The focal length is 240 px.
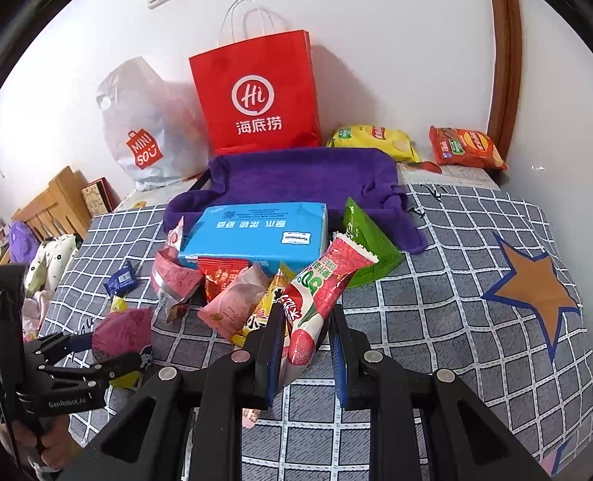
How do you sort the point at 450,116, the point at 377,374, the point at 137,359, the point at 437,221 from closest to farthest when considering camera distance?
the point at 377,374, the point at 137,359, the point at 437,221, the point at 450,116

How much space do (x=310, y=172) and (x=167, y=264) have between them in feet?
0.964

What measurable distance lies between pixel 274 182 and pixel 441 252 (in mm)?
293

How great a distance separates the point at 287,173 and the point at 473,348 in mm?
398

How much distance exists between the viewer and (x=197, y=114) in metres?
0.476

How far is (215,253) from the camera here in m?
0.230

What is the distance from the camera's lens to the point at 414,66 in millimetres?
381

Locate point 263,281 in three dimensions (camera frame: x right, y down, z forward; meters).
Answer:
(-0.031, 0.038, 0.217)

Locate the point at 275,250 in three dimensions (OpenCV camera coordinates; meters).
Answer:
(-0.020, 0.010, 0.220)

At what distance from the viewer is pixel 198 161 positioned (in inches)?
19.48

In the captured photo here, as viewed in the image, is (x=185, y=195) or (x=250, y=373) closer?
(x=250, y=373)

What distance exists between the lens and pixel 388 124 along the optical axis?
1.609ft

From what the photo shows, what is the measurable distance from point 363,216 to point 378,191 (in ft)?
0.387

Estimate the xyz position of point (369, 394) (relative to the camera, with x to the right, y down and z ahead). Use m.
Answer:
(0.022, 0.047, 0.060)

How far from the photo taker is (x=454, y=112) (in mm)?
432

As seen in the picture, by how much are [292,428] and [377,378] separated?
142 mm

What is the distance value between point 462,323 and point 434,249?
0.338 feet

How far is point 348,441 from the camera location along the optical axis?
135 mm

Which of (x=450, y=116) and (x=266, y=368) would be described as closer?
(x=266, y=368)

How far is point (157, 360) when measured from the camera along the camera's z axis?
0.651 feet

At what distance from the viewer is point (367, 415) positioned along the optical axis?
0.147 metres

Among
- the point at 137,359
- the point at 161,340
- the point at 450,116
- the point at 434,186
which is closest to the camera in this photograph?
the point at 137,359

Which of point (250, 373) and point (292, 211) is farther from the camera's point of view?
point (292, 211)
